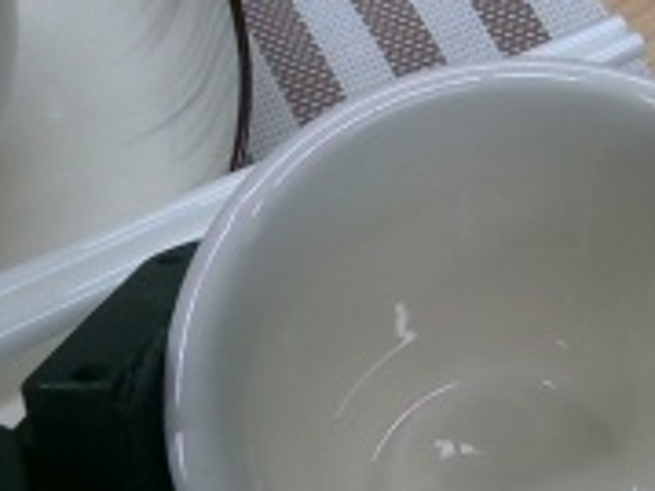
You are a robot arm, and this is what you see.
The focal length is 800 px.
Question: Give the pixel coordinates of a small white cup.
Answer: x=547, y=390

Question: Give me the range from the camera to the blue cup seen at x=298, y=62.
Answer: There isn't a blue cup in this view.

